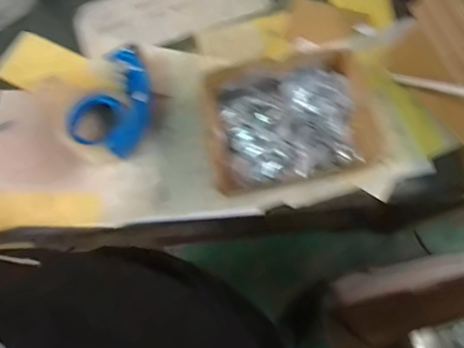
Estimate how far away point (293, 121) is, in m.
0.51
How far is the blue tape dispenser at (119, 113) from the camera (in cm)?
55.6
